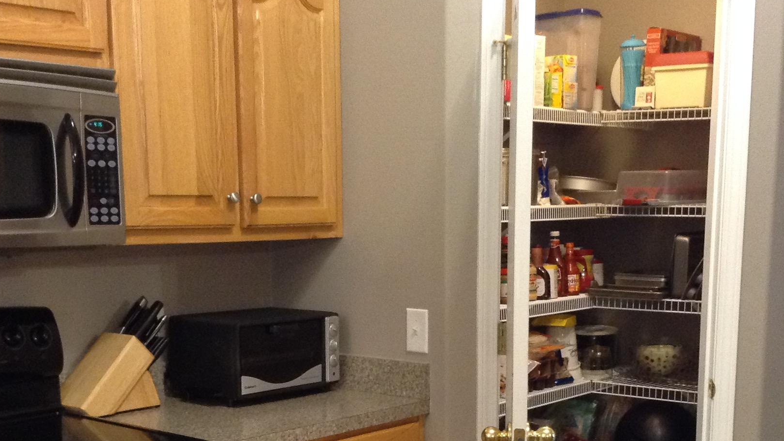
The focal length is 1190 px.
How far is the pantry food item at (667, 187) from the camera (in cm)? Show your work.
Opposite edges: (616, 187), (706, 186)
Actual span: about 33.3 cm
Span in pixels = sqrt((706 - 616)^2 + (187 - 186)^2) = 90 px
Depth = focal length * actual span / span in pixels = 1190 * 33.3 / 90 = 440.3 cm
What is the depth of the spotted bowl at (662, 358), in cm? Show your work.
Opposite edges: (636, 359), (682, 359)
Actual span: about 17.6 cm
Span in pixels = 682 - 636 = 46 px
Depth = focal length * actual span / span in pixels = 1190 * 17.6 / 46 = 455.3 cm
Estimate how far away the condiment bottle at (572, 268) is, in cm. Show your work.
Opposite edges: (569, 241), (574, 295)
Actual span: about 19.9 cm
Span in pixels = sqrt((574 - 569)^2 + (295 - 241)^2) = 54 px
Depth = focal length * actual span / span in pixels = 1190 * 19.9 / 54 = 438.5 cm
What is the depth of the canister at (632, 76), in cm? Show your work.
Opposite edges: (632, 34), (632, 107)
Actual span: about 26.2 cm
Span in pixels = 107 - 34 = 73 px
Depth = focal length * actual span / span in pixels = 1190 * 26.2 / 73 = 427.1 cm
